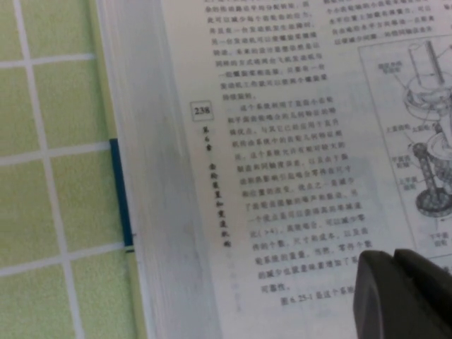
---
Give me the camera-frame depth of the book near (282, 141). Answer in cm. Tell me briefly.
Close to 19.1 centimeters.
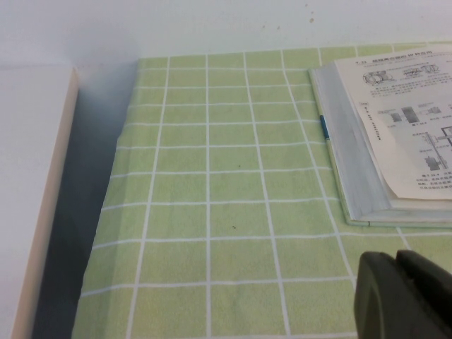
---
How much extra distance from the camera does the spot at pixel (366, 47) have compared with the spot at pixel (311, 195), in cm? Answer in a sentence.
The spot at pixel (366, 47) sits 23.2 centimeters further back.
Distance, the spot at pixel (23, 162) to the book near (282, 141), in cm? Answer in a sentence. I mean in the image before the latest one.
It comes to 11.1 centimeters.
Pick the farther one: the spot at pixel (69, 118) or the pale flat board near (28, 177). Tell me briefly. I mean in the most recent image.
Farther: the spot at pixel (69, 118)
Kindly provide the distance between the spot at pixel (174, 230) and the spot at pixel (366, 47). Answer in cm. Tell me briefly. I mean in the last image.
roughly 41.4 centimeters
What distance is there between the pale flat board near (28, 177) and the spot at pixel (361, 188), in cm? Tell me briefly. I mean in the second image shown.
Somewhere around 29.3 centimeters.
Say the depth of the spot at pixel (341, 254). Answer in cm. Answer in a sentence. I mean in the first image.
The camera is 17.8 centimeters from the spot at pixel (341, 254).
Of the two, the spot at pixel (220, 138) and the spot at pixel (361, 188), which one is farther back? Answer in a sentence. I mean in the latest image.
That's the spot at pixel (220, 138).
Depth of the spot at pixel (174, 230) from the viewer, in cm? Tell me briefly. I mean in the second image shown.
Maybe 33.2 centimeters.
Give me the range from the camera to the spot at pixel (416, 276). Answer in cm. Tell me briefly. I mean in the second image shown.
Around 9.5 centimeters.
